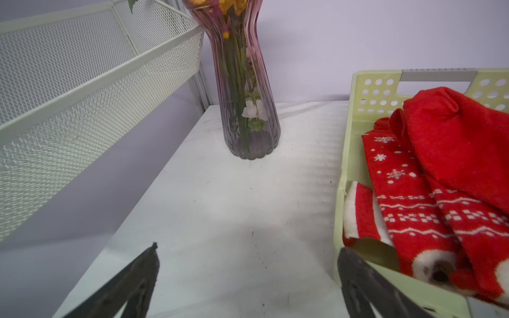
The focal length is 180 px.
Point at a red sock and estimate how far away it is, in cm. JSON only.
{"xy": [426, 244], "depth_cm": 14.4}
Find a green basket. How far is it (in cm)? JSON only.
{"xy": [375, 100], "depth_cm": 29.8}
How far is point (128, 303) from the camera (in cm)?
7.2
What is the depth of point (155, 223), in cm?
26.1
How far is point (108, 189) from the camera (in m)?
0.281
